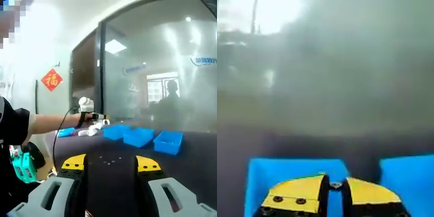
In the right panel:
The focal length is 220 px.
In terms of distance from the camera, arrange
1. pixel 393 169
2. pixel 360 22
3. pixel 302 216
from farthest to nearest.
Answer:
pixel 360 22 > pixel 393 169 > pixel 302 216

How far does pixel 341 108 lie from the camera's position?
1.615 ft

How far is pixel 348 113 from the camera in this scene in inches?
19.69

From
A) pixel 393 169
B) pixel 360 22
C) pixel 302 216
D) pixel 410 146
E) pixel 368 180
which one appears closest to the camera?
pixel 302 216

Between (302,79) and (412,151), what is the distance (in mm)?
287

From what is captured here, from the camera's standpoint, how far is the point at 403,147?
0.482m

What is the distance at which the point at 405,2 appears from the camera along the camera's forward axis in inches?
17.18

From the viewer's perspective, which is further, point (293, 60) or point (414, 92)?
point (414, 92)

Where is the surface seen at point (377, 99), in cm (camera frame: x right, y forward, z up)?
(12.0, 50.1, 2.1)

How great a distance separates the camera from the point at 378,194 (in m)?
0.092

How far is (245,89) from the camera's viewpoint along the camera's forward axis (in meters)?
0.442

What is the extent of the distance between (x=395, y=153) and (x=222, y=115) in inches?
14.96

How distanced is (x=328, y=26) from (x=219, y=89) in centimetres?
26.4

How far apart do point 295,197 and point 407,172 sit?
0.264 meters

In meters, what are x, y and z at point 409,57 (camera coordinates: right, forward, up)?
(0.195, 0.480, 0.116)

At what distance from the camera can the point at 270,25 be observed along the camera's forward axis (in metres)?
0.409

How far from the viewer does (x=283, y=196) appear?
9.1 centimetres

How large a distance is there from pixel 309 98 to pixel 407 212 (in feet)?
1.328

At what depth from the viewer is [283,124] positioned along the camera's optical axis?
481 mm

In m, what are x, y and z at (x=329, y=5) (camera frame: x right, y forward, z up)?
(0.008, 0.415, 0.206)

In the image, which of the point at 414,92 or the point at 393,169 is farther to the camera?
the point at 414,92

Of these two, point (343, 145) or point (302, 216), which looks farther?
point (343, 145)

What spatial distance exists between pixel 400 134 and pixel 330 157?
22.3 cm
